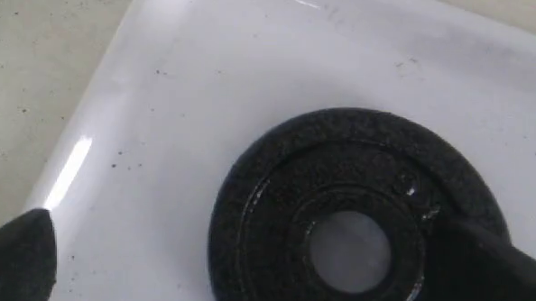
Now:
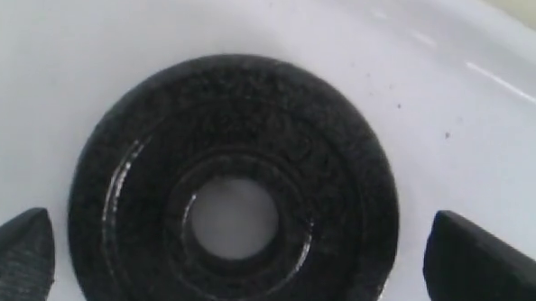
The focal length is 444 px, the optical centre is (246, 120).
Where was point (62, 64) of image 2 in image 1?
[234, 128]
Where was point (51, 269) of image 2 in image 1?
on the gripper
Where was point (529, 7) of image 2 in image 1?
out of view
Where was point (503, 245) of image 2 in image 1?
on the gripper
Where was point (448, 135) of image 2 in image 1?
out of view
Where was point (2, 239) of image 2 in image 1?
on the gripper
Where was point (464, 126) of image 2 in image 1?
out of view
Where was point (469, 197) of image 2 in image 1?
out of view
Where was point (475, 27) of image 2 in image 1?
out of view
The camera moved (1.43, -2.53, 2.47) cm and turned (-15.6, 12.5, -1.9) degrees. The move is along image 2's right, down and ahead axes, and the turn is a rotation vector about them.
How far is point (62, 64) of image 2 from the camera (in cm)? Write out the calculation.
Match in image 1: (234, 128)
Lens distortion: small
With the camera's turn undone = (234, 128) rotated by (15.6, -12.5, 1.9) degrees = (134, 0)
Parallax in x = 134 - 62 = 72 px
Pixels from centre = 134 - 246 = -112 px
Depth = (focal length × move right - pixels from centre × move ahead) / parallax = (444 × 1.43 - (-112) × 2.47) / 72 = (634.92 - (-276.64)) / 72 = 911.56 / 72 = 12.7 cm
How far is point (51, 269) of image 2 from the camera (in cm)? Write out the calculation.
Match in image 1: it moves with the camera, so can't triangulate
Depth by eye ≈ 11.5 cm
